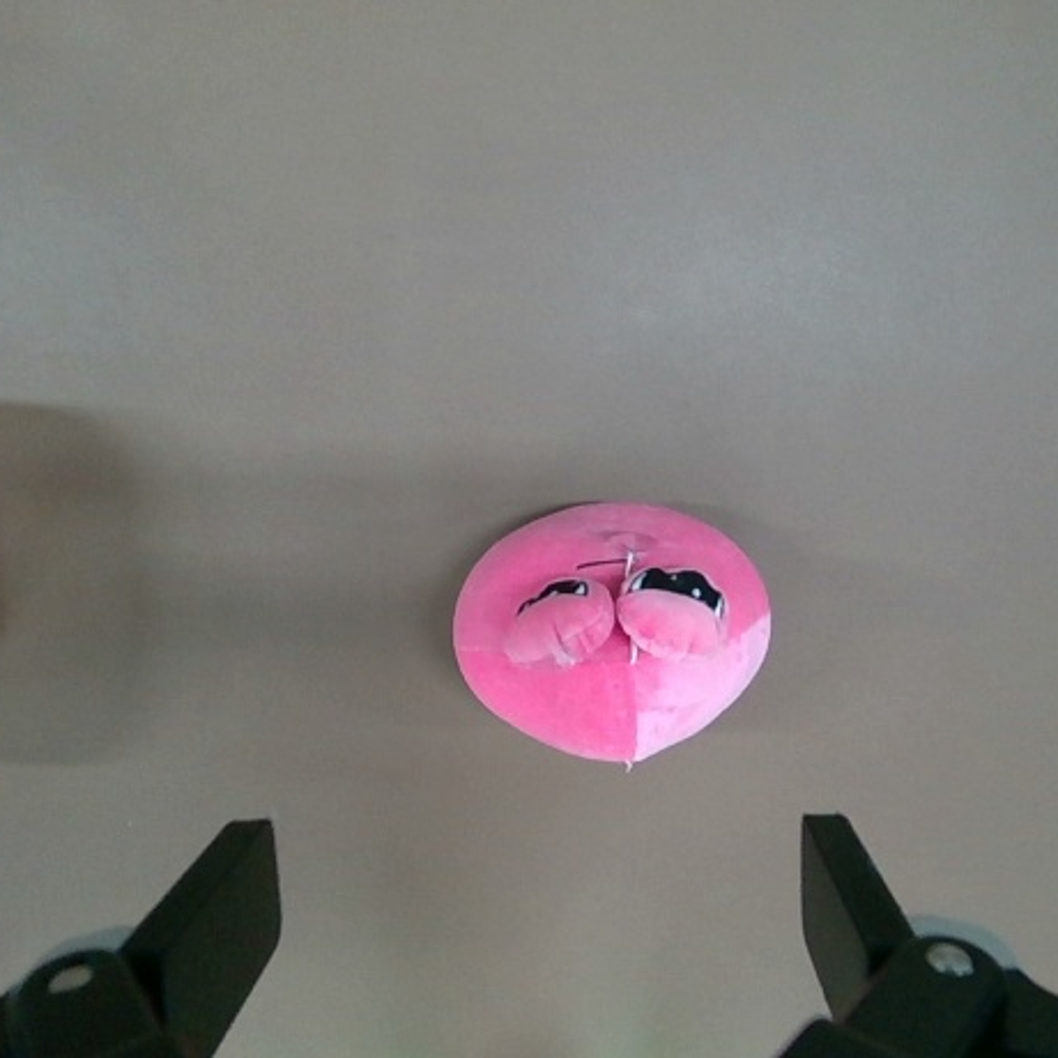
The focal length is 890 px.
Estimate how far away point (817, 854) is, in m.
0.14
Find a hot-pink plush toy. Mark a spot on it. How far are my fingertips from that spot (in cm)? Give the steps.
Where the fingertips would meet: at (540, 833), depth: about 16.4 cm
Hot-pink plush toy: at (617, 619), depth: about 44.8 cm
Forward = object depth - fingertip depth = 44.8 - 16.4 = 28.4 cm
Right of the fingertips: about 2.0 cm
Down from the fingertips: about -0.4 cm
Total distance = sqrt(forward^2 + right^2 + down^2) = sqrt(28.4^2 + 2.0^2 + (-0.4)^2) = 28.5 cm
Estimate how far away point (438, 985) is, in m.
0.66
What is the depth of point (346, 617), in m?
0.61
